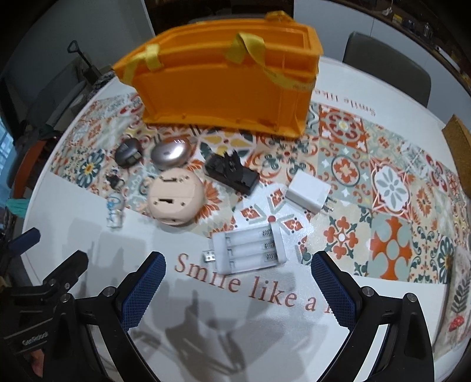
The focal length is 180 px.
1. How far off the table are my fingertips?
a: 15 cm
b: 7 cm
b
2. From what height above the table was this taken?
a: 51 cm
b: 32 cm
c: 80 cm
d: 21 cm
d
